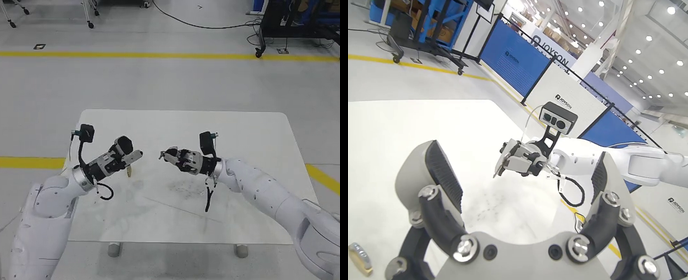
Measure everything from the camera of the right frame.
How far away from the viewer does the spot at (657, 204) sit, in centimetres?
275.9 centimetres from the camera.
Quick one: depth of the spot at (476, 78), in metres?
About 3.005 metres.
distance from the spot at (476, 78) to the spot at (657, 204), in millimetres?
roughly 4335 millimetres
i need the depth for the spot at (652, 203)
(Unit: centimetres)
Depth: 280.2 centimetres.
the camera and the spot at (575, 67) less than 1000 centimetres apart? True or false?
True.
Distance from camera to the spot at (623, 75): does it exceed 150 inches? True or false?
True.
